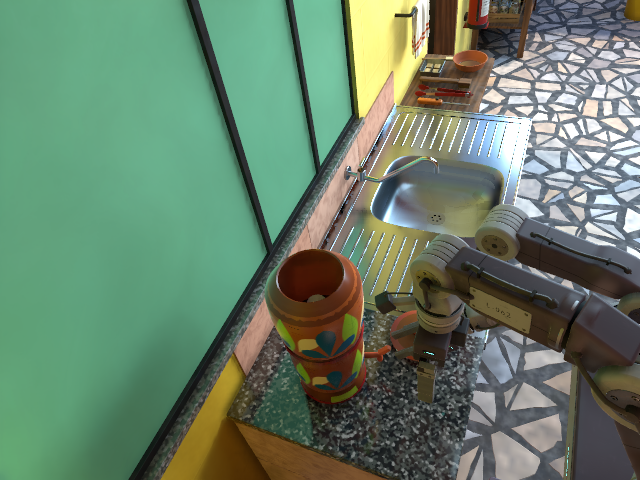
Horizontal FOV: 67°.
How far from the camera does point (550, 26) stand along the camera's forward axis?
177.41 inches

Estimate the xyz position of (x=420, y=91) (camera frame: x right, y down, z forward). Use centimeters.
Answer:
(50.3, -74.3, 241.2)

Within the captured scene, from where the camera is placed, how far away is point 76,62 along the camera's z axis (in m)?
0.726

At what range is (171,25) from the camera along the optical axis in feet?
2.930

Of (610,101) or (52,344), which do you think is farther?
(610,101)

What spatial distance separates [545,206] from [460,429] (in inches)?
84.36

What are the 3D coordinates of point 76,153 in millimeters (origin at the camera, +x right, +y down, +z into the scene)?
(-382, -136, 757)

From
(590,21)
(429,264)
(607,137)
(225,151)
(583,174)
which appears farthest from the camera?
(590,21)

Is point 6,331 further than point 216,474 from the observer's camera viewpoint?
No

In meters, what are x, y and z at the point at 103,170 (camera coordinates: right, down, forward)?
(-0.365, -0.117, 0.813)

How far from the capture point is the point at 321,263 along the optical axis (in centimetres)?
117.2

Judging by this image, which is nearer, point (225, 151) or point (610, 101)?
point (225, 151)

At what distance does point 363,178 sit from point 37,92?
1284mm

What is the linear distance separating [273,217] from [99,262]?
648mm

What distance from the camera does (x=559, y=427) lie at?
6.802 feet

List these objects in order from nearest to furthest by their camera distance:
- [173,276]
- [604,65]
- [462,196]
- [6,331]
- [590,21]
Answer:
[6,331]
[173,276]
[462,196]
[604,65]
[590,21]

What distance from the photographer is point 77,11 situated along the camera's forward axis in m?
0.711

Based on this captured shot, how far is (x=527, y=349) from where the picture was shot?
2.339m

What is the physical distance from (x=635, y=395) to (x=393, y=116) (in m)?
1.920

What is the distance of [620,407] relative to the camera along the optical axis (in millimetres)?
492

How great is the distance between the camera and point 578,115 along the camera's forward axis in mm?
3537

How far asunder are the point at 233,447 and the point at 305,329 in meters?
0.644

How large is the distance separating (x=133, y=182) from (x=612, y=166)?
318.5 cm
